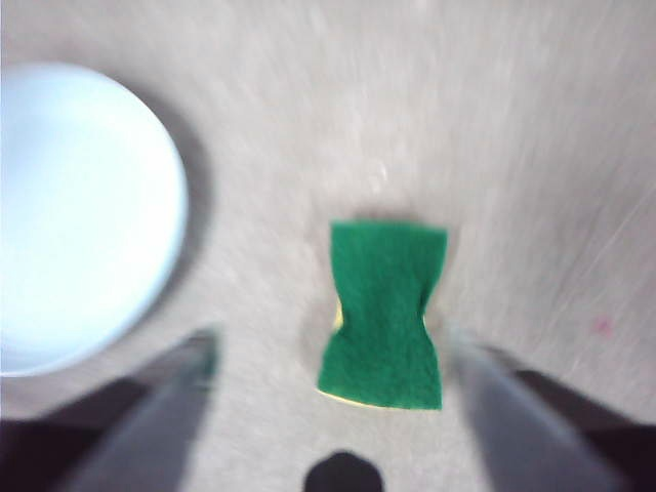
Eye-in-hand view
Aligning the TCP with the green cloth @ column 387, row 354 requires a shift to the right.
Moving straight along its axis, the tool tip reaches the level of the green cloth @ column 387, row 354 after 3.7in.
